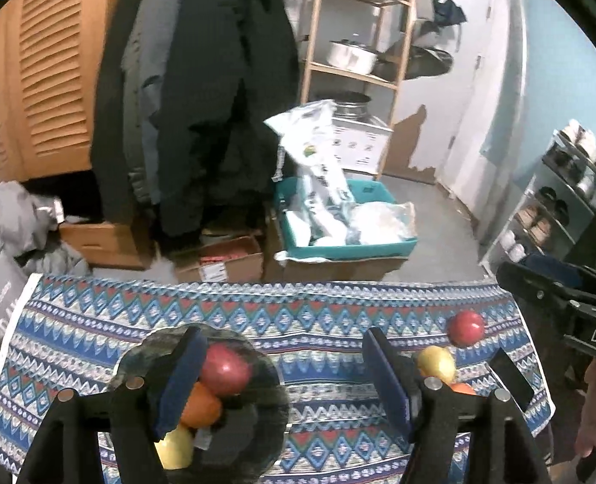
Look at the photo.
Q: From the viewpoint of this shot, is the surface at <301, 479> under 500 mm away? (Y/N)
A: Y.
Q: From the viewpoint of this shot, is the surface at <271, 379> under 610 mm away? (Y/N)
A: Y.
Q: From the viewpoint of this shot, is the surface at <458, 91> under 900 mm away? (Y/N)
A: N.
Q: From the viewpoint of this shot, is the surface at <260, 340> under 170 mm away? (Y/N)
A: N.
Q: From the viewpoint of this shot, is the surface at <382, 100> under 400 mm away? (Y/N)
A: N.
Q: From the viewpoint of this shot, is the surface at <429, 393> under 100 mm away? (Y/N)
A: Y.
